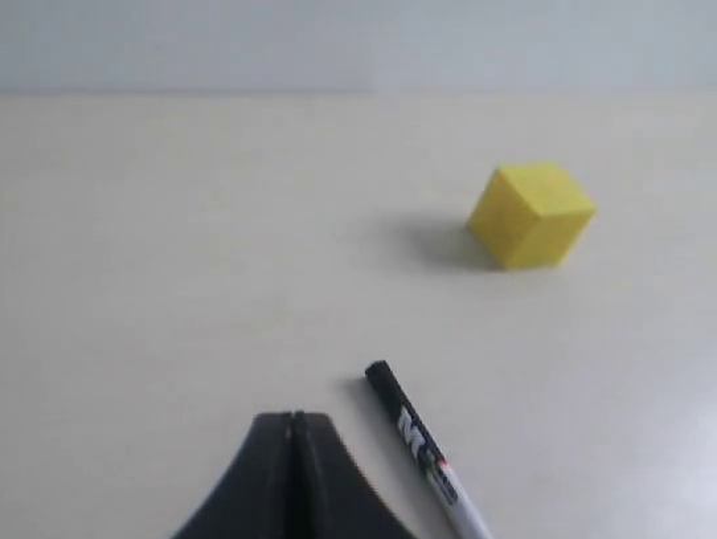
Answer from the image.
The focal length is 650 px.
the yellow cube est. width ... 8.1 cm.
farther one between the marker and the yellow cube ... The yellow cube.
